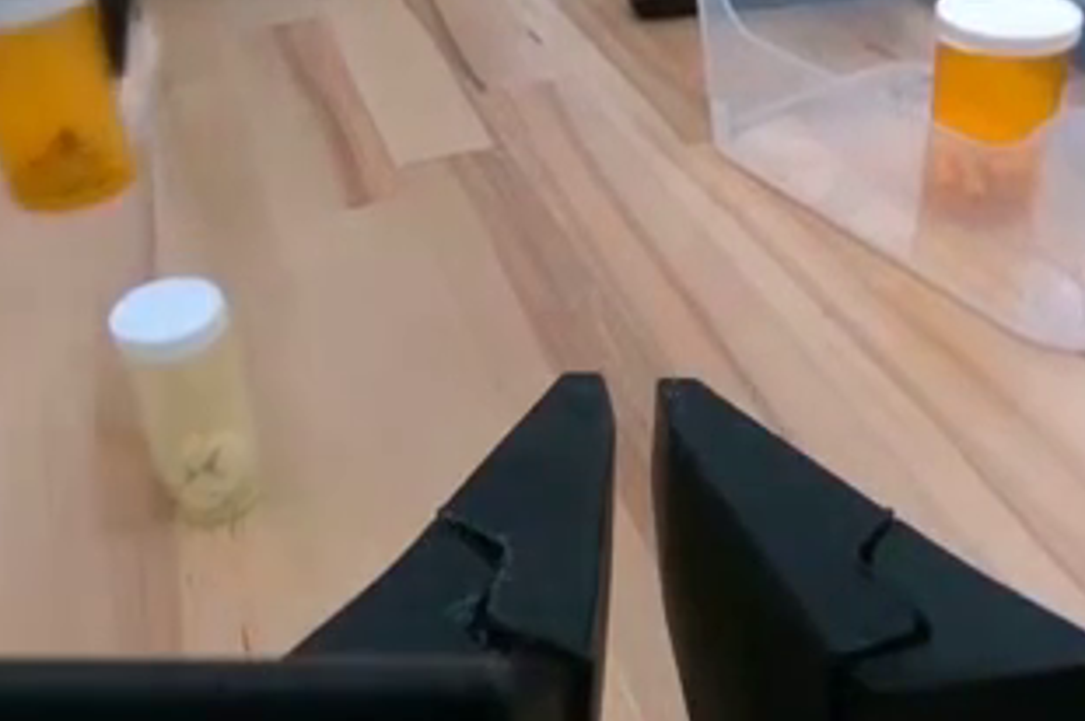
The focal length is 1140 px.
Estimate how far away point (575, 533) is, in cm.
7.2
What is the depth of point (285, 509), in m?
0.303
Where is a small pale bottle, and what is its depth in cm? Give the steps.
Position in the image: (173, 316)
Endpoints: (141, 413), (247, 387)
Size in pixels = √((247 − 141)² + (413 − 387)²) = 109 px
Actual size ≈ 2.6 cm
Depth = focal length × actual size ÷ size in pixels = 1140 × 2.6 ÷ 109 = 27.2 cm
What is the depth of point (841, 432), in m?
0.314
